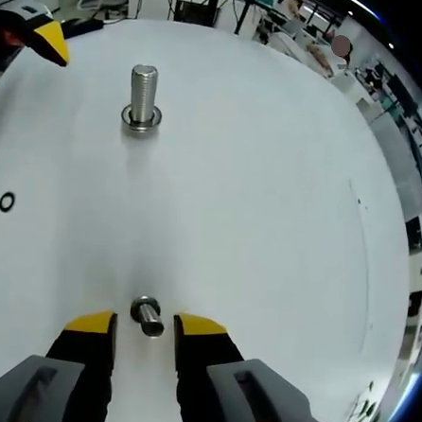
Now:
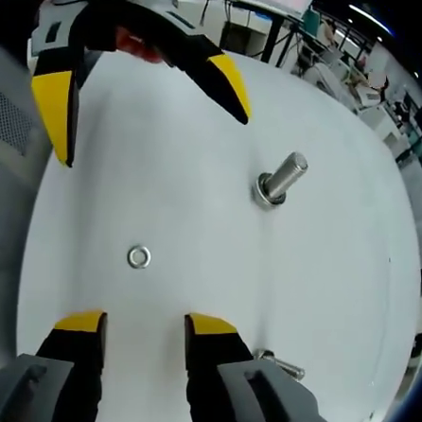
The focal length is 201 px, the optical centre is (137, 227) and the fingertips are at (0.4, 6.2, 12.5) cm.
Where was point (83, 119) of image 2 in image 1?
out of view
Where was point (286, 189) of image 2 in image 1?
[153, 108]
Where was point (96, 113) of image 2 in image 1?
[4, 96]
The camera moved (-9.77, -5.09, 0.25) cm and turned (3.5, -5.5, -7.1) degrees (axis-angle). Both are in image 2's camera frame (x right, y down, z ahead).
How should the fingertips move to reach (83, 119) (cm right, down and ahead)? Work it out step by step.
In image 1: out of view, so can't triangulate
Estimated depth ≈ 22.1 cm
Right of the camera ≈ -6.8 cm
Down from the camera ≈ -13.6 cm
From the fingertips = (right, down, depth) - fingertips = (-6.8, -13.6, 22.1) - (0.4, 6.2, 12.5) = (-7.2, -19.8, 9.6) cm
Between the fingers? no
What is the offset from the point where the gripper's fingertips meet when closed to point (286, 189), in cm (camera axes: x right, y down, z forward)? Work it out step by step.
In image 1: (153, 108)
Lens distortion: too large to triangulate
Estimated depth ≈ 14.4 cm
Right of the camera ≈ 13.5 cm
Down from the camera ≈ -3.5 cm
From the fingertips = (right, down, depth) - fingertips = (13.5, -3.5, 14.4) - (0.4, 6.2, 12.5) = (13.1, -9.7, 1.9) cm
Between the fingers? no
